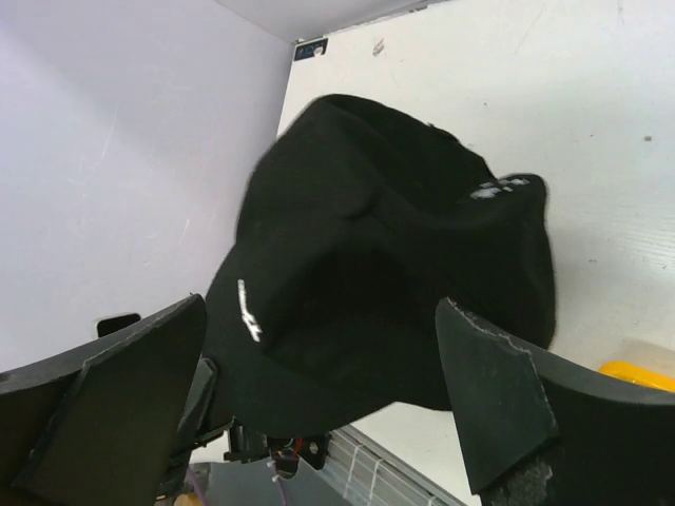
- Range to the spot at (618, 127) (mm)?
= 461
- Determine whether the spot at (469, 22) is located at a distance greater than 1000 mm from the camera. True or false?
= False.
- From this vantage point, how far off is the spot at (34, 325) (mm)?
= 753
- Give me the range from the camera to the spot at (66, 447). Give it in mm.
= 72
- Distance of the spot at (299, 338) from the lens (mm)?
= 222
- Tell me the distance between the camera and the spot at (513, 455). Give it in mm.
= 83
